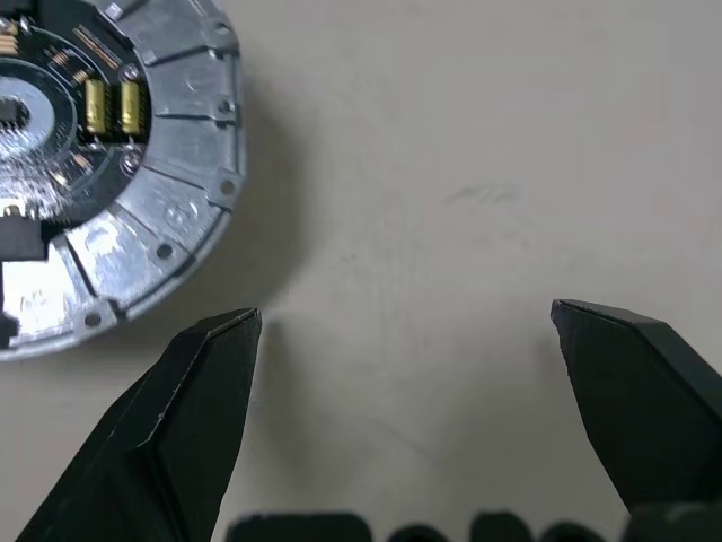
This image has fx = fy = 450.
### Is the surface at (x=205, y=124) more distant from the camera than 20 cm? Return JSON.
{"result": false}

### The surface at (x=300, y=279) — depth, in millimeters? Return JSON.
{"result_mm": 123}

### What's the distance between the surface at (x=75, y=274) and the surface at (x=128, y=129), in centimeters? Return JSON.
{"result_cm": 3.4}

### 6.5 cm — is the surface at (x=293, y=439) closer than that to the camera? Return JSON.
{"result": false}

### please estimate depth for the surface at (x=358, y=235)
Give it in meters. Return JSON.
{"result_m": 0.129}

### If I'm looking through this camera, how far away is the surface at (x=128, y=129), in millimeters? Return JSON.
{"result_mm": 99}

